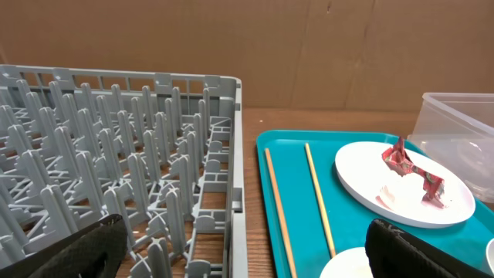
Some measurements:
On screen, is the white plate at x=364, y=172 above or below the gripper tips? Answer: above
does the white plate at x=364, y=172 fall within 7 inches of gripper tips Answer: no
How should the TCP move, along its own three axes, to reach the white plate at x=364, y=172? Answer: 7.4 inches to the right, 5.9 inches down, 10.4 inches forward
